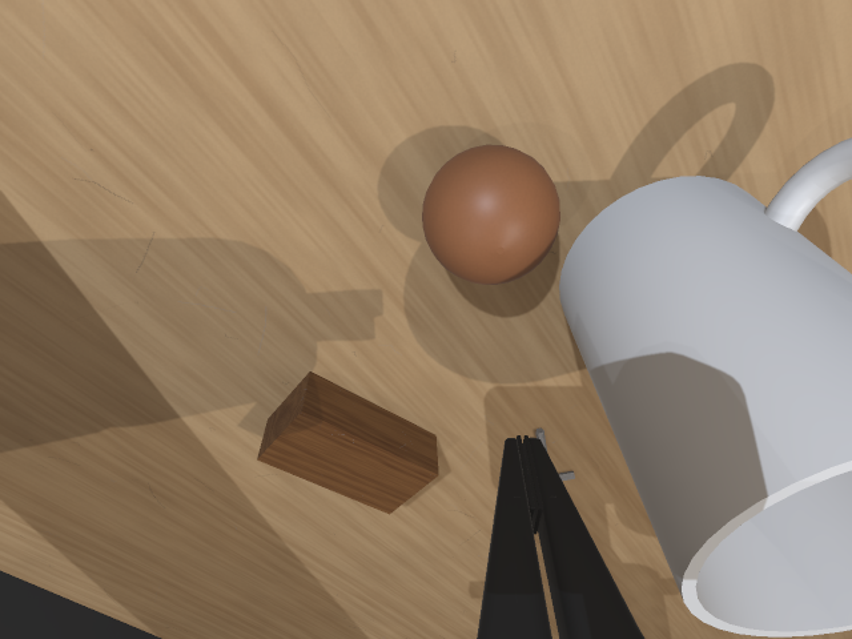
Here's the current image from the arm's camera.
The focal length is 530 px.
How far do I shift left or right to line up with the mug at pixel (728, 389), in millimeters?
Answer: right: 39 millimeters
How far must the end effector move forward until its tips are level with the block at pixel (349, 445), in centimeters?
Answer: 5.1 centimeters
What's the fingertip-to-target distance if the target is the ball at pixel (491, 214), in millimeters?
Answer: 60 millimeters
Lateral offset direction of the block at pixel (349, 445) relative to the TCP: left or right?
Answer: left
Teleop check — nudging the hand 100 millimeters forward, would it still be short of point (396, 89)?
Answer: no
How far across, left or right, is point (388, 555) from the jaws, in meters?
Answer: left: 0.045 meters
